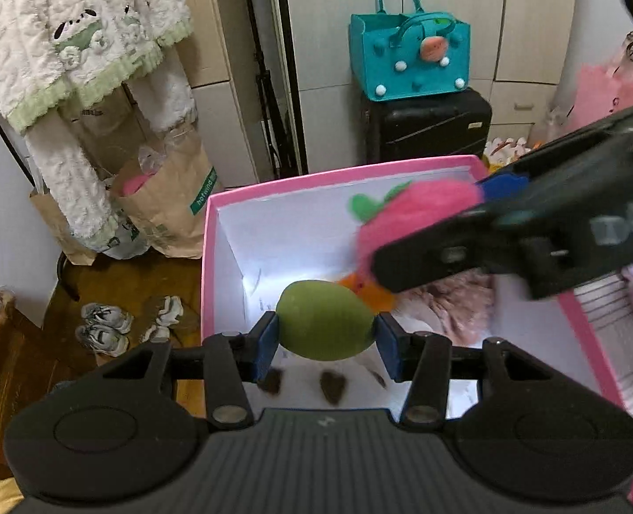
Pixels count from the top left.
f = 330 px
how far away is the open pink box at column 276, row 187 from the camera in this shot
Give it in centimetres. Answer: 21.3cm
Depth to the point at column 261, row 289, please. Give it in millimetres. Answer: 280mm
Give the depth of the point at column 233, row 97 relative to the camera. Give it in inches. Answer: 36.6in
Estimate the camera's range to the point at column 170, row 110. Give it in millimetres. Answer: 825mm
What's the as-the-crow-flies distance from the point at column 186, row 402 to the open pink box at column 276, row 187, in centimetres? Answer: 83.1cm
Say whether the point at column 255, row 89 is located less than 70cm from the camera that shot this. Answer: No
